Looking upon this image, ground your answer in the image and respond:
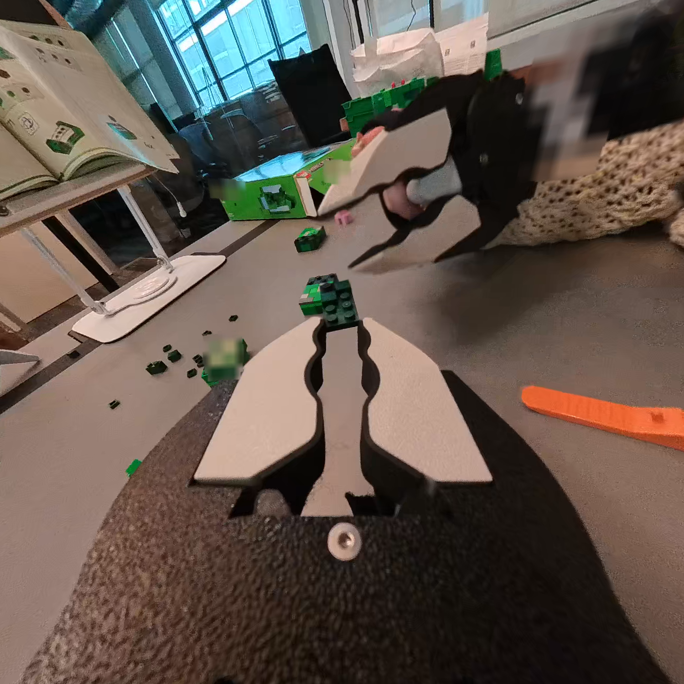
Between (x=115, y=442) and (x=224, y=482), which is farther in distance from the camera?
(x=115, y=442)

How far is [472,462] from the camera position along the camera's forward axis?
6.7cm

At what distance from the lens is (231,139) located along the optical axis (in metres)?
3.342

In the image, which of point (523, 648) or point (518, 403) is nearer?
point (523, 648)

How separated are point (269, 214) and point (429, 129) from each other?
49.9 centimetres

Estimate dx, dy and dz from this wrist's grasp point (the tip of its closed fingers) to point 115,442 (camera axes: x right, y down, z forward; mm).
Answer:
(-190, 93, 97)

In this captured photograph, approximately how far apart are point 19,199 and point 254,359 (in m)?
0.415

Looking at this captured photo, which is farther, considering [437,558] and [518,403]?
[518,403]

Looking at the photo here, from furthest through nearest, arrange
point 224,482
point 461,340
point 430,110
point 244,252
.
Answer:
point 244,252 > point 461,340 > point 430,110 > point 224,482

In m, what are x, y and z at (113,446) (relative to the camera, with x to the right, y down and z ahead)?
(-0.190, 0.087, 0.238)

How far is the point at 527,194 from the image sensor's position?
0.190m

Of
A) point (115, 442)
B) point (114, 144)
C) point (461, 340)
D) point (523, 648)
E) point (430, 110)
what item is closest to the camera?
point (523, 648)

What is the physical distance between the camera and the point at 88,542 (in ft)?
0.594

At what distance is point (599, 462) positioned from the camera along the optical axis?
0.454ft

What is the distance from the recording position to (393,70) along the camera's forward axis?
55.6 cm

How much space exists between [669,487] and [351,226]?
0.430m

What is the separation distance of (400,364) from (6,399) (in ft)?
1.627

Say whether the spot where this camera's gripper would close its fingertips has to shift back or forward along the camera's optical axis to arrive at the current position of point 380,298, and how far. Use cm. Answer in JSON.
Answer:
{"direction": "forward", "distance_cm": 14.5}

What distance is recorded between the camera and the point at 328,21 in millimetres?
3269

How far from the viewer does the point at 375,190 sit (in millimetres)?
161

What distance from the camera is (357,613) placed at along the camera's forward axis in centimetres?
4.2

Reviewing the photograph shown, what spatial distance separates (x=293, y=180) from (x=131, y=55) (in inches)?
256.74

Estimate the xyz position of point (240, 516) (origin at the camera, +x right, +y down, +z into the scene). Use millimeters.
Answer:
(-22, 37, 62)

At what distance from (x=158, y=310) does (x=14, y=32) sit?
352 millimetres

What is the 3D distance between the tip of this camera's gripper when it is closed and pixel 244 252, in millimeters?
428

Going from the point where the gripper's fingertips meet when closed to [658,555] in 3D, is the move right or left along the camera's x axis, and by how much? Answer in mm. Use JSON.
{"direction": "right", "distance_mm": 123}

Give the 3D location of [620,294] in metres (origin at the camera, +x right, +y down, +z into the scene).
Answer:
(0.203, -0.035, 0.209)
